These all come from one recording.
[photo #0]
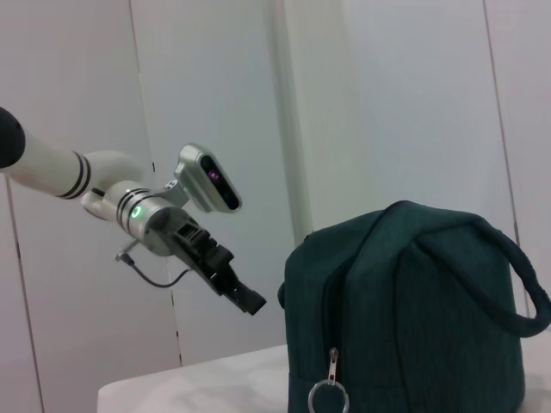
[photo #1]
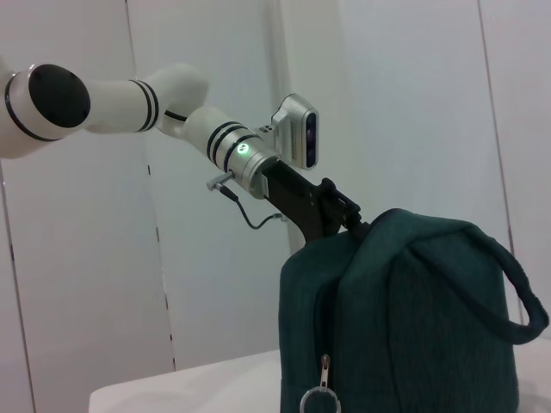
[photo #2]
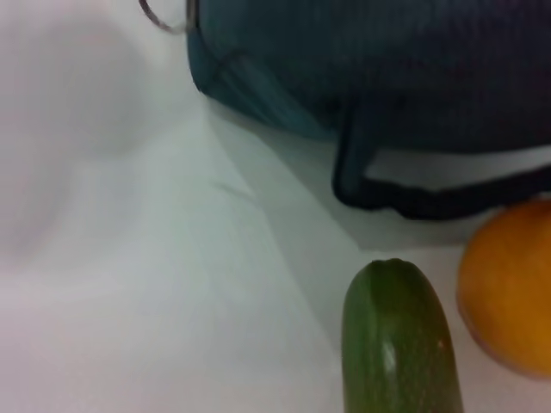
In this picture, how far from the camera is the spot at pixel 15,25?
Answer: 0.36 m
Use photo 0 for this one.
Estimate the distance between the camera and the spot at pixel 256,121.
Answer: 1.40 m
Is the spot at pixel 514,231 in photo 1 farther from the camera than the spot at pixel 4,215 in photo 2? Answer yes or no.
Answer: yes
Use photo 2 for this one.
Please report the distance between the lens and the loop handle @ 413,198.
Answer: 0.26 m
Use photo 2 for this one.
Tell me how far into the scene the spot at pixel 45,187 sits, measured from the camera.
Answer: 0.30 m
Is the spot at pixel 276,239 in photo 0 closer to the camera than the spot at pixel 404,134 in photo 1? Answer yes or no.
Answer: no
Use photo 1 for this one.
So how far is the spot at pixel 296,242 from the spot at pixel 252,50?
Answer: 0.53 m
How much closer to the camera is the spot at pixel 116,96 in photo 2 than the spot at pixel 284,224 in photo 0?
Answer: 1.08 m
